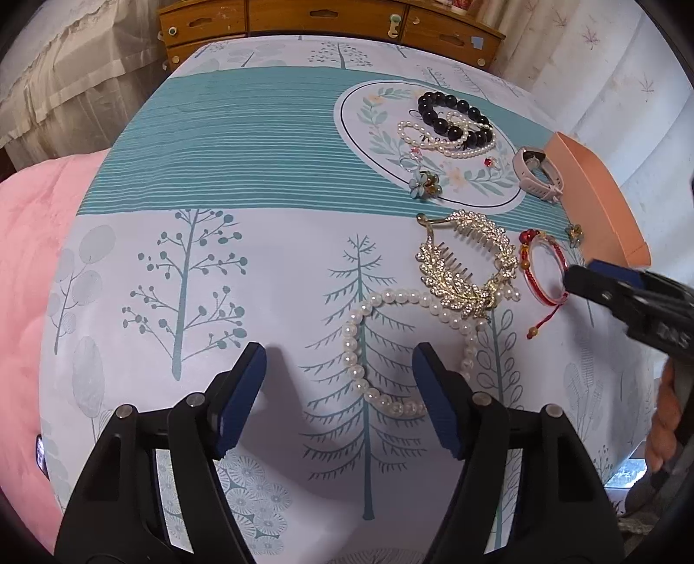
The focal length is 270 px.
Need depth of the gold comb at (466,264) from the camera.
15.8 cm.
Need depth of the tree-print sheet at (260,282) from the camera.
14.0 cm.
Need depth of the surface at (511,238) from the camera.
17.4 cm.
